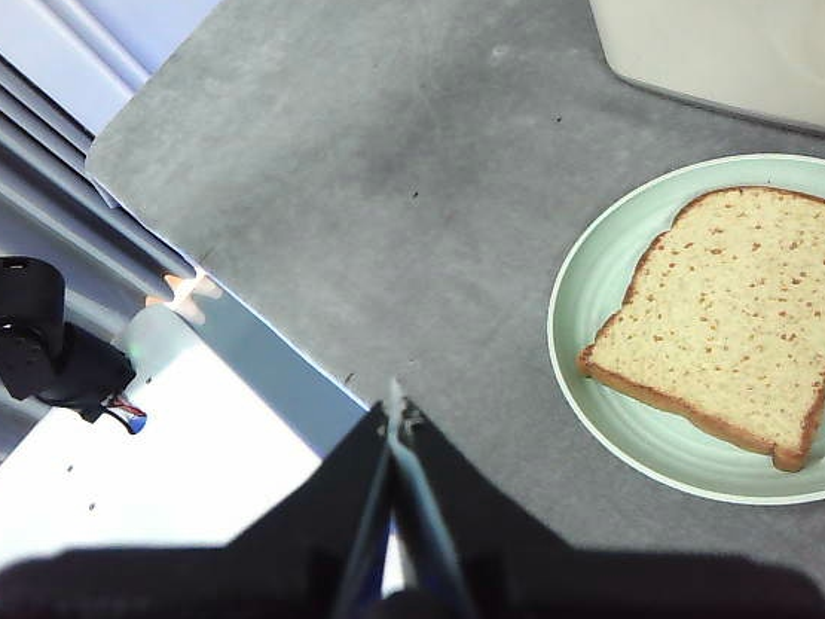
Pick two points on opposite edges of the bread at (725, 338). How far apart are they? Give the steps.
True span ≈ 13.8 cm
Opposite edges: (687, 417), (796, 192)
Span in pixels = sqrt((796 - 687)^2 + (417 - 192)^2) = 250 px
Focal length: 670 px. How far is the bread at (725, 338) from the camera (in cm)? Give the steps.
Depth = focal length * true span / span in pixels = 670 * 13.8 / 250 = 37.0 cm
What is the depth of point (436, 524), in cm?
8.6
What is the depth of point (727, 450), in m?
0.333
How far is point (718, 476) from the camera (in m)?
0.325
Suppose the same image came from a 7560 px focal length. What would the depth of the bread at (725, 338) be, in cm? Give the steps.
Depth = focal length * true span / span in pixels = 7560 * 13.8 / 250 = 417.3 cm
